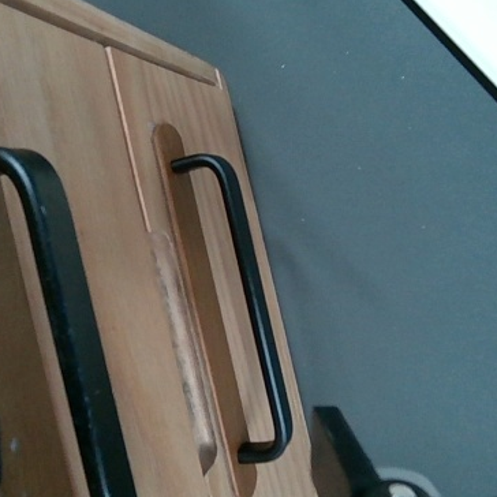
Q: What's the planar correction from the current tool axis to the handle @ (251, 452)? (in centimeters)
A: right 4.5, then down 7.7
Q: Suppose you drive the end effector forward by 8 centimeters. Would you still come up short of the handle @ (251, 452)? Yes or no?
A: yes
